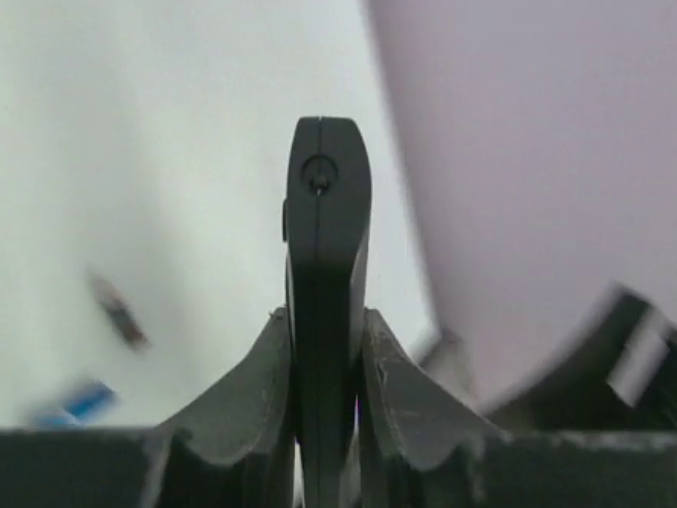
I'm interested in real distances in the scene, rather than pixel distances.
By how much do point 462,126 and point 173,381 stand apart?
0.50m

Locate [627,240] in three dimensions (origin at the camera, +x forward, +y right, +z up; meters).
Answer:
(0.677, 0.329, 0.015)

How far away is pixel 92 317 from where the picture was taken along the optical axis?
0.31m

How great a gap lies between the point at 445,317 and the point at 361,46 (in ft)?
1.22

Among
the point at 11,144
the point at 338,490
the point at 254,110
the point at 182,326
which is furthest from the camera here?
the point at 254,110

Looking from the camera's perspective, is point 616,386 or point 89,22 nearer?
point 616,386

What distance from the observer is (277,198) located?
1.554 ft

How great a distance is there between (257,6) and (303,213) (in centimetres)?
42.8

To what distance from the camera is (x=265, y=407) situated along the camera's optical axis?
3.52 inches

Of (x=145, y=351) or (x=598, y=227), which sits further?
(x=598, y=227)

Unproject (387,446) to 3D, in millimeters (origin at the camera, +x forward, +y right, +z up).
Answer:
(74, 6, -24)

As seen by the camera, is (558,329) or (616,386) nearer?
(616,386)

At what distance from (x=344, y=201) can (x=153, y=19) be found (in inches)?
12.91

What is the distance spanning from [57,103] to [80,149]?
0.03 meters

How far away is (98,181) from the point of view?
324 millimetres

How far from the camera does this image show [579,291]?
71.9 centimetres

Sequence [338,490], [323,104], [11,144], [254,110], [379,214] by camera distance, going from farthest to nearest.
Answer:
[379,214] > [323,104] > [254,110] > [11,144] > [338,490]

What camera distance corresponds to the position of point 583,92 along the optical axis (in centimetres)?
65.0

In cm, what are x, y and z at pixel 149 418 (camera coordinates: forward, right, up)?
(34.0, -10.8, -9.3)

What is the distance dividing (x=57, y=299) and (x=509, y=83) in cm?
55.7

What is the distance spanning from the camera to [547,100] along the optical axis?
0.67m

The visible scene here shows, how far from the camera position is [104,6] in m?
0.34

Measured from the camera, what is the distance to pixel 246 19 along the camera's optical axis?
1.510 feet
